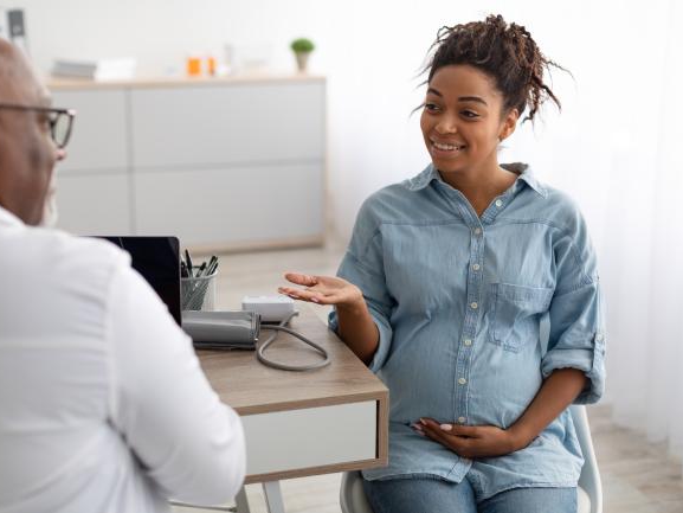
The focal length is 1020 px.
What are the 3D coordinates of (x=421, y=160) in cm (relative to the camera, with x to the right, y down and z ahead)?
(35, -41, 442)

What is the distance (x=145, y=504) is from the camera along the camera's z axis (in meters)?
1.22

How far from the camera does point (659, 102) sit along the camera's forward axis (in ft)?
10.1

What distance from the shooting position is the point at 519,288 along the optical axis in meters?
1.92

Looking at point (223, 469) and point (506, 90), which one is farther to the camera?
point (506, 90)

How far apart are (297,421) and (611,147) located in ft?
6.72

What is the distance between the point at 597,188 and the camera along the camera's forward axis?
135 inches

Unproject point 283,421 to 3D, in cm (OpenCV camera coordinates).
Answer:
(-9, 26, 159)

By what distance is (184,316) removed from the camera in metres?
1.84

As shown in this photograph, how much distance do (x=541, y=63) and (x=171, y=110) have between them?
3249 mm

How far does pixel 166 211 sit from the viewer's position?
5.15m

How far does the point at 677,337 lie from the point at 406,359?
1.47m

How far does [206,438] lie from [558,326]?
3.23ft

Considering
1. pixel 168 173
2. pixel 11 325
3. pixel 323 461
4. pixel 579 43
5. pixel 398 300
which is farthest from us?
pixel 168 173

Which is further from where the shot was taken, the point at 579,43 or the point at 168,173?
the point at 168,173

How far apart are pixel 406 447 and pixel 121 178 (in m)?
3.49

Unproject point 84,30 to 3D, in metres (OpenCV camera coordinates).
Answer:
(-1.34, -1.18, 5.34)

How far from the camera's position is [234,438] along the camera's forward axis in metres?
1.22

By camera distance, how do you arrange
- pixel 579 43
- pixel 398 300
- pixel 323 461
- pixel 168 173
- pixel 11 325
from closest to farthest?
1. pixel 11 325
2. pixel 323 461
3. pixel 398 300
4. pixel 579 43
5. pixel 168 173

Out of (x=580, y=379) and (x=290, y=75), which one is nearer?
(x=580, y=379)

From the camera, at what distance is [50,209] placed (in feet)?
4.15

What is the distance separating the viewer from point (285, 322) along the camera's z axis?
1938 mm

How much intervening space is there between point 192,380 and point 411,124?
352cm
